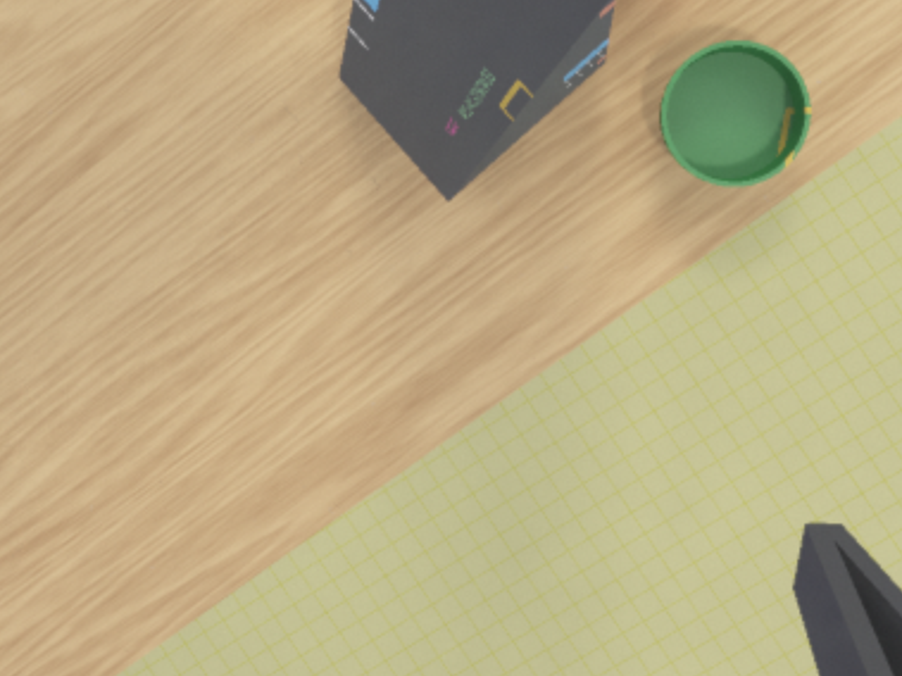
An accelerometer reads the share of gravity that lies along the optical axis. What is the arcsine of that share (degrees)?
79 deg.
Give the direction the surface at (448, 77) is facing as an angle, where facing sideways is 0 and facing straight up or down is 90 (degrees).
18 deg.
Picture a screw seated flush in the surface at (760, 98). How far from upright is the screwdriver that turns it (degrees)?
0 deg.
